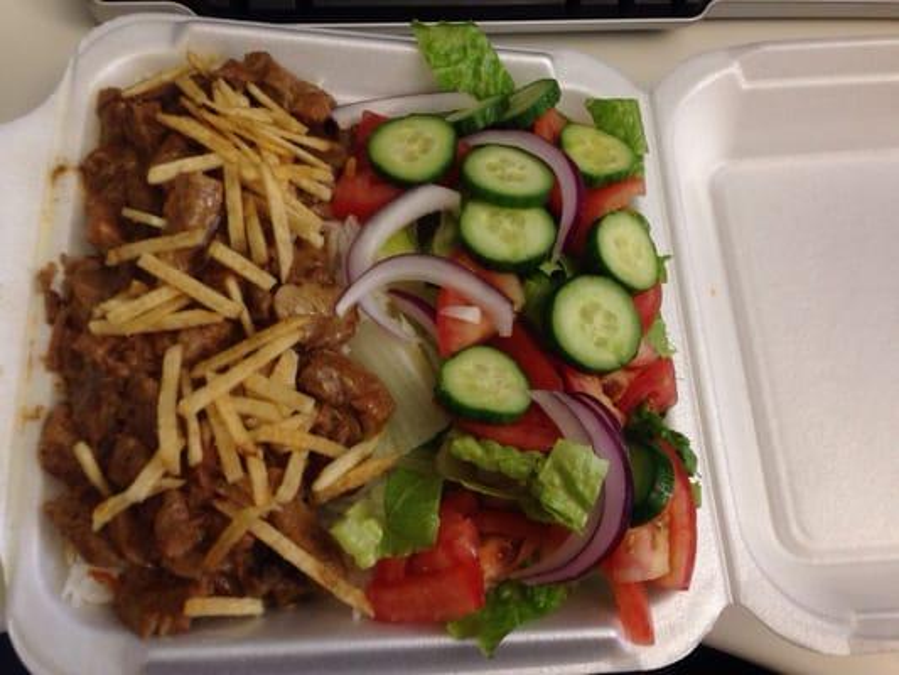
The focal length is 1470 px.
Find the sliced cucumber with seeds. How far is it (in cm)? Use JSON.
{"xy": [594, 324], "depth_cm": 51.3}
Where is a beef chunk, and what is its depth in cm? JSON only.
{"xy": [348, 388], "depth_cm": 49.9}
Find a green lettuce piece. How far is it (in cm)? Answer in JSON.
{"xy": [506, 613], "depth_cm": 48.8}
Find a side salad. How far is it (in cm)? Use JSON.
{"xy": [516, 353], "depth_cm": 51.9}
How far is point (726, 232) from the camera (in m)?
0.641
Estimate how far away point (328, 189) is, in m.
0.535
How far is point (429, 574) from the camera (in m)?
0.487
